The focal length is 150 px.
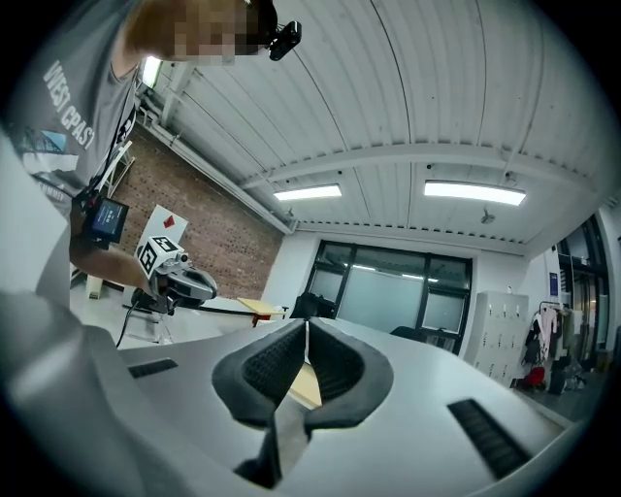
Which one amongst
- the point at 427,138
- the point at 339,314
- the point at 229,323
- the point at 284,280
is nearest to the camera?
the point at 427,138

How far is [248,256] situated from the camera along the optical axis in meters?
3.619

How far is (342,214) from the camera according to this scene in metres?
3.190

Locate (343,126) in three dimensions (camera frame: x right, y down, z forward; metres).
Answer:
(0.391, -1.352, 1.359)

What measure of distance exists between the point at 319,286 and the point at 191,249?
3.090 metres

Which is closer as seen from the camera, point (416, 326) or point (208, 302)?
point (416, 326)

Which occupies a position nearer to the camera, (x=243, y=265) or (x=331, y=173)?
(x=331, y=173)

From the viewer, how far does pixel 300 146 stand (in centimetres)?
179.9

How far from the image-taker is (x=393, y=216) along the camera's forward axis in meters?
2.595

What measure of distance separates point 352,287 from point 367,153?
9.299 feet

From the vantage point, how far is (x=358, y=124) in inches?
50.22

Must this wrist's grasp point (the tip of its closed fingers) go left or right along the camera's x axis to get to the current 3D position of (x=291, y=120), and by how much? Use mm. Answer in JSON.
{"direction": "left", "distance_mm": 207}

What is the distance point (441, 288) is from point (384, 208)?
2031mm

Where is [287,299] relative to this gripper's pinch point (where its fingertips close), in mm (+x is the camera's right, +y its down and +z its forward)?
(-553, 1320, 3558)

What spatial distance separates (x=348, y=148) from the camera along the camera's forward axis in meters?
1.606

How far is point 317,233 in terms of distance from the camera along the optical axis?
402.5cm

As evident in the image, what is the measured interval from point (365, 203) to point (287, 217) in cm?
245.0

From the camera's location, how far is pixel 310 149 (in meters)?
1.820

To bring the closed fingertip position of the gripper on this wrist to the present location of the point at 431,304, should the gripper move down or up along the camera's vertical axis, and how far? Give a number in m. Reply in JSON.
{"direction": "down", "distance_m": 1.114}

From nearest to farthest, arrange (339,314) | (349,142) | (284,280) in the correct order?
1. (349,142)
2. (339,314)
3. (284,280)

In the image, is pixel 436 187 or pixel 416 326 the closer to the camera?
pixel 436 187

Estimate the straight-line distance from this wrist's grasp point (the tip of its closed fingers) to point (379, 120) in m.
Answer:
1.849

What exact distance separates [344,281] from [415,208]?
2203 mm

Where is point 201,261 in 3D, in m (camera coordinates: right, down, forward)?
(-2.252, 0.312, 2.655)

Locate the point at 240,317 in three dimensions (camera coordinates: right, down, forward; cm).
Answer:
(-172.0, 177.5, 324.9)

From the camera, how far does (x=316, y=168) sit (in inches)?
72.74

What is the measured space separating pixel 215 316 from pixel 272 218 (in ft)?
8.720
